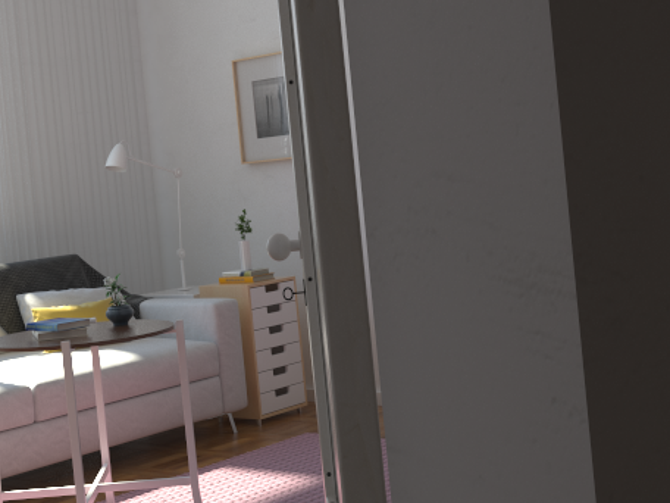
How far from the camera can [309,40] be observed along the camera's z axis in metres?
0.59

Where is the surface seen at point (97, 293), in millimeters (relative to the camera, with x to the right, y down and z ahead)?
(-1073, 191, 5837)

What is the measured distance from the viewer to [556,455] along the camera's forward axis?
1.82ft

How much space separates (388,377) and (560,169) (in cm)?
13

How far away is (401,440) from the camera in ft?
1.97

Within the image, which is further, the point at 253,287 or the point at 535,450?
the point at 253,287

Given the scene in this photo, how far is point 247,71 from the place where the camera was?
6.46m

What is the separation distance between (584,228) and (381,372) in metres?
0.12

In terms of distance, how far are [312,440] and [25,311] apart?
137 centimetres

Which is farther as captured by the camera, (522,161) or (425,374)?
(425,374)

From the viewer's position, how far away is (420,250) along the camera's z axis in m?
0.58

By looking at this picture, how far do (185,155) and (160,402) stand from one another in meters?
1.84

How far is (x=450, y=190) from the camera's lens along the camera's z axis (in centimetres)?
57

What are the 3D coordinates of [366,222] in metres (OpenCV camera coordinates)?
(0.01, -0.01, 0.60)

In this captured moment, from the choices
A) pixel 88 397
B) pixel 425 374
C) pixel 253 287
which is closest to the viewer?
pixel 425 374

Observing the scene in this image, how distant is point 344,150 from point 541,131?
3.8 inches

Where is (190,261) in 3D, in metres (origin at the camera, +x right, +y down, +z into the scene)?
(-0.77, 0.05, 6.89)

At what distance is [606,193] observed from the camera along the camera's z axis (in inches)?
22.3

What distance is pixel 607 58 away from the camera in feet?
1.88

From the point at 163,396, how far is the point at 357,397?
16.0ft

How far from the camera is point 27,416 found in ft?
15.8

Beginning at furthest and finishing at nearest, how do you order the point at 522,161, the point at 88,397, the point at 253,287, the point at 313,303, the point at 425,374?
1. the point at 253,287
2. the point at 88,397
3. the point at 313,303
4. the point at 425,374
5. the point at 522,161

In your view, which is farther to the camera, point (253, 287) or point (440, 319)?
point (253, 287)
